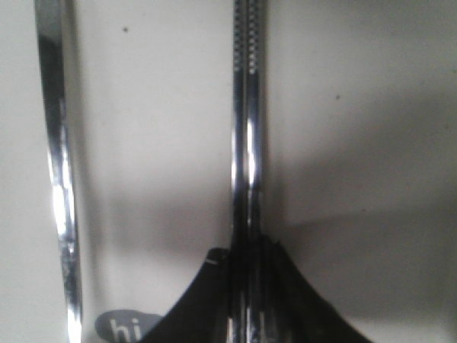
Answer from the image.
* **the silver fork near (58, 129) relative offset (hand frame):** 6.1 centimeters left, 4.2 centimeters up, 1.8 centimeters forward.
